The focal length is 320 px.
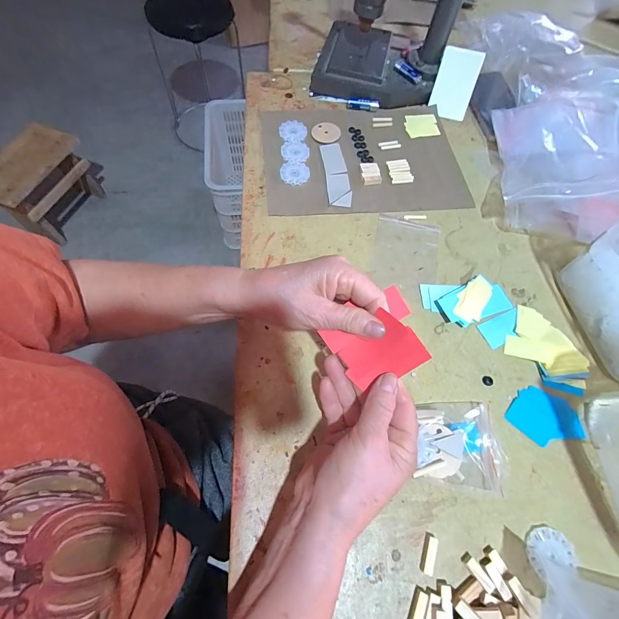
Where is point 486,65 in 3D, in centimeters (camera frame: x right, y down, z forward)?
(30.7, -42.2, 55.6)

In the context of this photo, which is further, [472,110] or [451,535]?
[472,110]

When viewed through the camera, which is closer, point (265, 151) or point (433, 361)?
point (433, 361)

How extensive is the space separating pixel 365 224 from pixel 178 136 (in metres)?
1.474

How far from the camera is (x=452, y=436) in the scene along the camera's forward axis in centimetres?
28.2

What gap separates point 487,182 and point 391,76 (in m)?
0.234

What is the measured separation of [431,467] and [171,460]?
296mm

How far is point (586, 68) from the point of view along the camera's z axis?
46.7 centimetres

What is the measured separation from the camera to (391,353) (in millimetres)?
252

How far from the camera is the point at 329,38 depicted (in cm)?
54.5

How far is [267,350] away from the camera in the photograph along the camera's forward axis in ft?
1.088

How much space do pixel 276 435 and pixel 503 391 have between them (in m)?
0.236

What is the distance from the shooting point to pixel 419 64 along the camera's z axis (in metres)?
0.510

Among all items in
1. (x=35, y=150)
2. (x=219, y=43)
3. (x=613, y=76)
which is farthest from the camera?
(x=219, y=43)

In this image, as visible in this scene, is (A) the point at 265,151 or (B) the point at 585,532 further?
(A) the point at 265,151

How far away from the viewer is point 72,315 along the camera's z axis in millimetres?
289

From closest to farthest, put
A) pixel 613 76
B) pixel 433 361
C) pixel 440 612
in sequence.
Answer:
1. pixel 440 612
2. pixel 433 361
3. pixel 613 76

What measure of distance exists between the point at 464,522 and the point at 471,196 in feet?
1.279

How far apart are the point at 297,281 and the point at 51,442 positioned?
0.198m

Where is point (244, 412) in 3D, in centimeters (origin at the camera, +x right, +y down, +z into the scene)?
(-6.1, 9.7, 30.3)

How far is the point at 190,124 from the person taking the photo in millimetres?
1555

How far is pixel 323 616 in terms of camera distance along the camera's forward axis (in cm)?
19.3

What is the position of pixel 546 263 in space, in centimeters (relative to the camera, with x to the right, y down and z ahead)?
(29.9, -5.8, 40.6)
